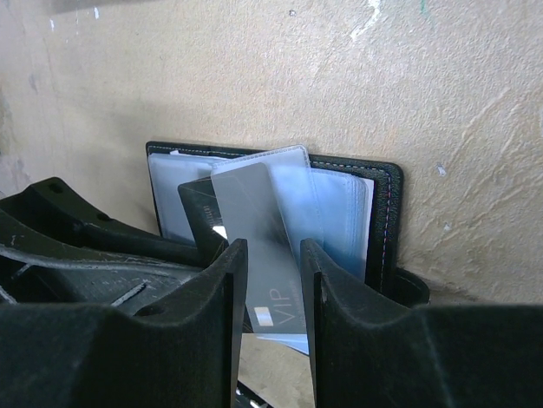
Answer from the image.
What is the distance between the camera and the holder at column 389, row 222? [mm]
121
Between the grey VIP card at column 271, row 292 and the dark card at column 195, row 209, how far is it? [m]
0.058
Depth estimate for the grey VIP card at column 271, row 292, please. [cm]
16.5
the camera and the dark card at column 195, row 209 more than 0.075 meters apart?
Yes
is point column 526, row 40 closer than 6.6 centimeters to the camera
No
